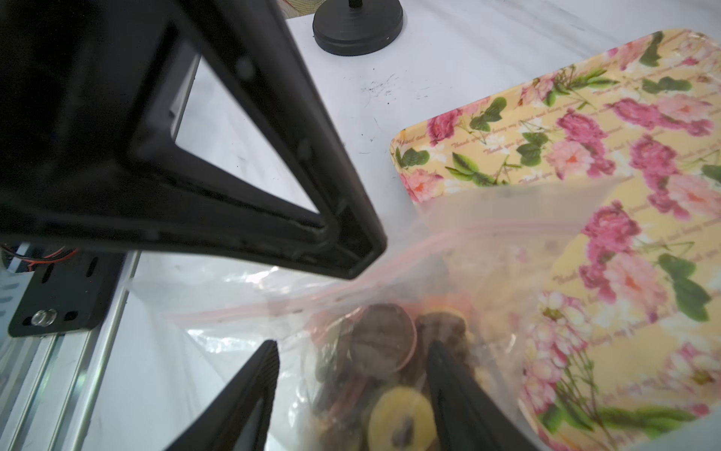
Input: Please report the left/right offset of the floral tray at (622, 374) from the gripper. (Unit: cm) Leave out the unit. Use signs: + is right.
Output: 14.5
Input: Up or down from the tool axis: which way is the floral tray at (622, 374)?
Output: down
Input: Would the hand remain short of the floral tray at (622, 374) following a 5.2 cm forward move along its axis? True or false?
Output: false
